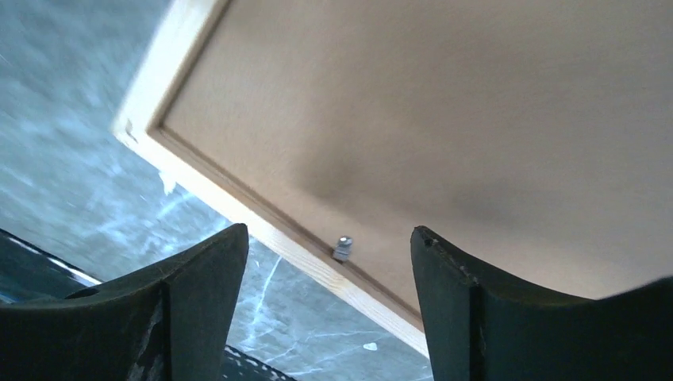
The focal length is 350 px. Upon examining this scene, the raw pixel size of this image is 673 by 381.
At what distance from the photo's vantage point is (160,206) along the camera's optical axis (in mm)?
213

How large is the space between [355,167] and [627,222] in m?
0.140

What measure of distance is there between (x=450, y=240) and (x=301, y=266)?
84 millimetres

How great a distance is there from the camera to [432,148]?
16.6cm

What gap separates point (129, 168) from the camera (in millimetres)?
202

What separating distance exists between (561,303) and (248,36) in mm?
153

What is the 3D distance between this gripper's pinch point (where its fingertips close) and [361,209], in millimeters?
43

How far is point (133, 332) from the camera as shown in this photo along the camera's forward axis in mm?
68

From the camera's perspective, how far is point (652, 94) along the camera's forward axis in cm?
14.6

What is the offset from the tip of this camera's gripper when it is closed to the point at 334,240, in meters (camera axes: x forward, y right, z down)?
(0.048, 0.001, 0.011)

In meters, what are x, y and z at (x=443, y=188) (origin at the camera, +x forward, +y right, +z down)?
(0.175, 0.051, 0.000)

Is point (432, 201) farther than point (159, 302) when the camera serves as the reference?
Yes

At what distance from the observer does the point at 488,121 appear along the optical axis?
0.158m

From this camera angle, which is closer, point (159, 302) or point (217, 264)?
point (159, 302)

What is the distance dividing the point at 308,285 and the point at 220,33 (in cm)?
15.7

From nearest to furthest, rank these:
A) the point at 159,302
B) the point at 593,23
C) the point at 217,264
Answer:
the point at 159,302 < the point at 217,264 < the point at 593,23

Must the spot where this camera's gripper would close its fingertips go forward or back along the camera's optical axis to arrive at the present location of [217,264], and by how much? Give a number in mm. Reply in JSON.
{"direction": "back", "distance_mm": 36}

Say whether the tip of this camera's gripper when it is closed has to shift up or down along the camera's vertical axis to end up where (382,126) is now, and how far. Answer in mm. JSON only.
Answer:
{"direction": "up", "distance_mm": 48}

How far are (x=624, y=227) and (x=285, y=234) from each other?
176 millimetres

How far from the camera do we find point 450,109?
15.7cm

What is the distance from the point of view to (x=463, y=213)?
0.180m

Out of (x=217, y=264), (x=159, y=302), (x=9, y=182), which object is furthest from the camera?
(x=9, y=182)

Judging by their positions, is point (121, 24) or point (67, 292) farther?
point (67, 292)

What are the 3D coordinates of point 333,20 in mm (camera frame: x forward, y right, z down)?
(148, -4, -73)

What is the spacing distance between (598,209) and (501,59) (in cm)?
9.2

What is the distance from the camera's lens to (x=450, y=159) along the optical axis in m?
0.168

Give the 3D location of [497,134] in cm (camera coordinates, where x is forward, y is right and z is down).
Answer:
(16.0, 7.2, -2.5)
